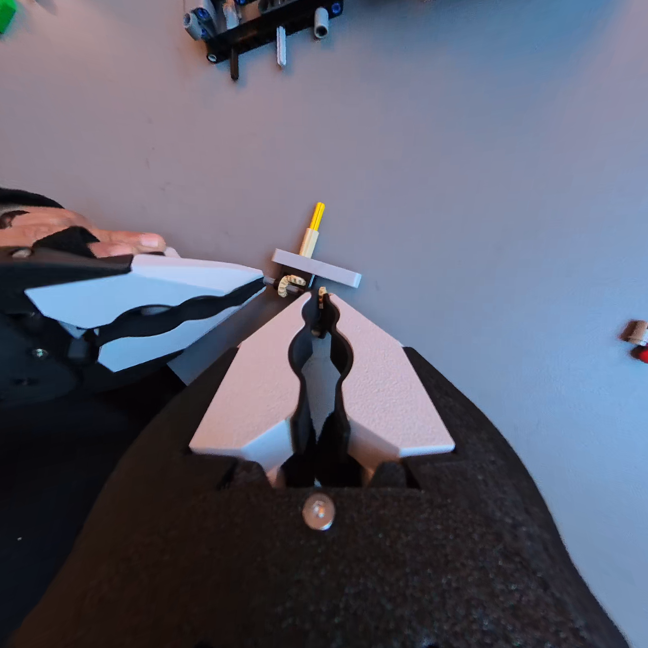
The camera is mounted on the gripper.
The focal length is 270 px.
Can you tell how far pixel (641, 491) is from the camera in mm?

119 mm.

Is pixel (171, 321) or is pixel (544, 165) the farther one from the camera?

Pixel (171, 321).

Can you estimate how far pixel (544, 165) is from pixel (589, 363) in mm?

89 mm.

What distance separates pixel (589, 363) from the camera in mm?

121 mm.

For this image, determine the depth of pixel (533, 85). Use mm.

117 mm.

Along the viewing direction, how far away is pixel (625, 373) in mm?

116 mm.

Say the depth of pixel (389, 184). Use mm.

143 mm.

